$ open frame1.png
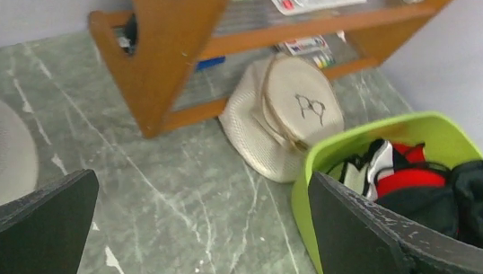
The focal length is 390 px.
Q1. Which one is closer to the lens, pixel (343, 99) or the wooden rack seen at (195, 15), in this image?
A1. the wooden rack seen at (195, 15)

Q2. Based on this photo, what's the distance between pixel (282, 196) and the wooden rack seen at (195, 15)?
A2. 27.9 cm

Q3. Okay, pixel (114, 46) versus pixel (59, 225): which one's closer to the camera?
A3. pixel (59, 225)

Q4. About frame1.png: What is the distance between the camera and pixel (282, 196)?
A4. 51.3 cm

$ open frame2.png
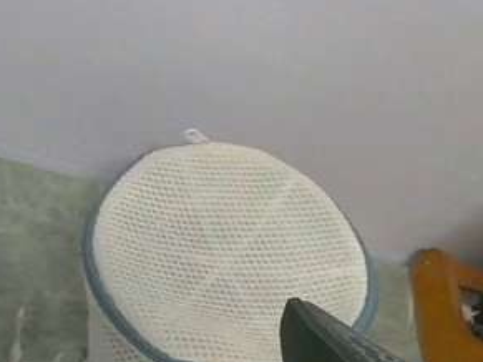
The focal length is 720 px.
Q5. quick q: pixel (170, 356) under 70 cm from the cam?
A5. yes

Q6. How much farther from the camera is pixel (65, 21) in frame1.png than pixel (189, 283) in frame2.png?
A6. 10.1 cm

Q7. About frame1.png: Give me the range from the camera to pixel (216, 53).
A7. 36.2 cm

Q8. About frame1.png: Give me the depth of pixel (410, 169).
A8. 53.0 cm

